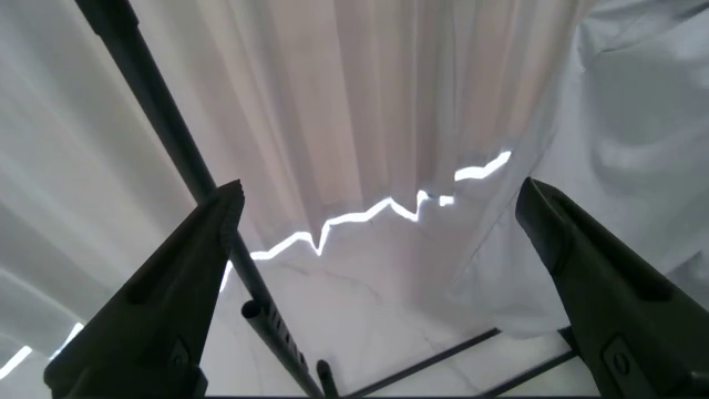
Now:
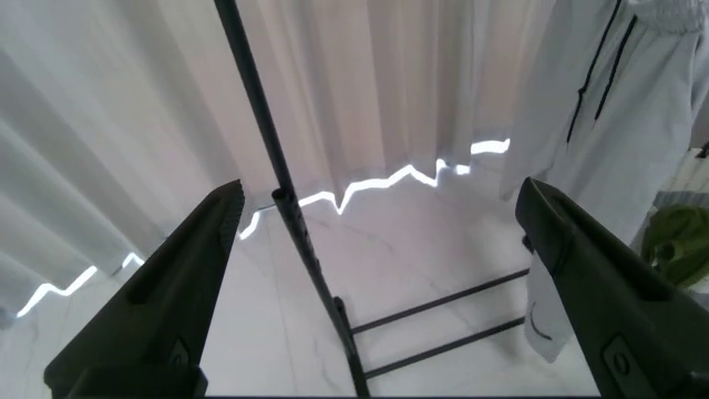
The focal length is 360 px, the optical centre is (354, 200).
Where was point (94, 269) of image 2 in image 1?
[29, 350]
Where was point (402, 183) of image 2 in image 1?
[381, 217]
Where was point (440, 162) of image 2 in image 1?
[421, 194]
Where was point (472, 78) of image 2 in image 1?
[454, 107]
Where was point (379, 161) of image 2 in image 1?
[356, 193]
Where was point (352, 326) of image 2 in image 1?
[341, 394]
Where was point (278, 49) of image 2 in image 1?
[238, 86]
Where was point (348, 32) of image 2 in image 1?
[318, 64]
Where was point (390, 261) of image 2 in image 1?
[377, 311]
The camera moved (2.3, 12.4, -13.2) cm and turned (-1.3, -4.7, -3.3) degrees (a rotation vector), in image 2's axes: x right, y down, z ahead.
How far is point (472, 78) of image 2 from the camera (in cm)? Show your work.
Match in image 1: (454, 107)
Lens distortion: small
Corrected for the turn = (454, 107) rotated by (1.3, 4.7, 3.3) degrees = (493, 103)
Parallax in y = 103 - 78 = 25 px
Pixels from centre = 103 - 200 = -97 px
Depth = (focal length * move down - pixels from centre * move ahead) / parallax = (360 * 12.4 - (-97) * (-13.2)) / 25 = (4464 - 1280.4) / 25 = 3183.6 / 25 = 127.3 cm
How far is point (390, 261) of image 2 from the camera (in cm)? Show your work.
Match in image 1: (377, 311)
Lens distortion: small
Corrected for the turn = (377, 311) rotated by (1.3, 4.7, 3.3) degrees = (400, 305)
Parallax in y = 305 - 261 = 44 px
Pixels from centre = 305 - 200 = 105 px
Depth = (focal length * move down - pixels from centre * move ahead) / parallax = (360 * 12.4 - 105 * (-13.2)) / 44 = (4464 - (-1386)) / 44 = 5850 / 44 = 133.0 cm
